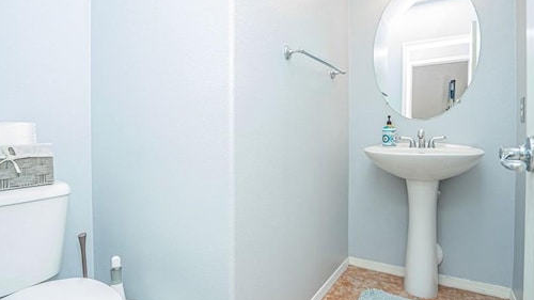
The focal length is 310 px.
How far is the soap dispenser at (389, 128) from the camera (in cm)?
191.0
